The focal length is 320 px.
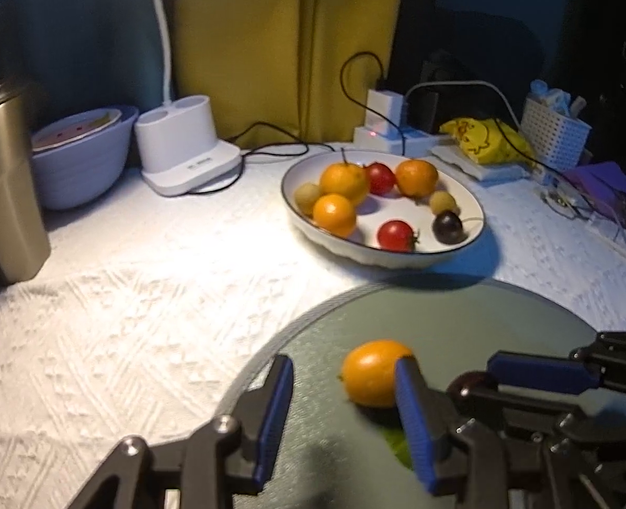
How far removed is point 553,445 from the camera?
5.3cm

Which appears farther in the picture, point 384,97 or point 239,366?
point 384,97

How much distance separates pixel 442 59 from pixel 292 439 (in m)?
0.566

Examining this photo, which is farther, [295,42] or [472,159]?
[472,159]

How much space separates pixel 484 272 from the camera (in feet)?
0.755

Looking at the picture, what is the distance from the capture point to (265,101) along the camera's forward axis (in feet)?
1.203

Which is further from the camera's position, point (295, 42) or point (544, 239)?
point (295, 42)

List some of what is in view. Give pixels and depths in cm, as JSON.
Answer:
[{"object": "tabletop", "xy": [109, 314], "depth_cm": 17.8}]

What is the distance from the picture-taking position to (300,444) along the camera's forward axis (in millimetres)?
127

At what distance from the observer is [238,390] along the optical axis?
147 mm

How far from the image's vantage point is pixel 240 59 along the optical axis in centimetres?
31.3

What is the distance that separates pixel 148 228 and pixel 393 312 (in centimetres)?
21.2

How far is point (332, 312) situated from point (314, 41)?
320 mm

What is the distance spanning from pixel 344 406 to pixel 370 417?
0.014 metres

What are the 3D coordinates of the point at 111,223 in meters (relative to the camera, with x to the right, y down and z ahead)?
(-0.189, -0.033, 0.257)

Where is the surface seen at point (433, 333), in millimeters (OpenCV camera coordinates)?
(73, 47, 181)

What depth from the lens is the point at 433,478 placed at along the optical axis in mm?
57

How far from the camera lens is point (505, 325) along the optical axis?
0.610 feet
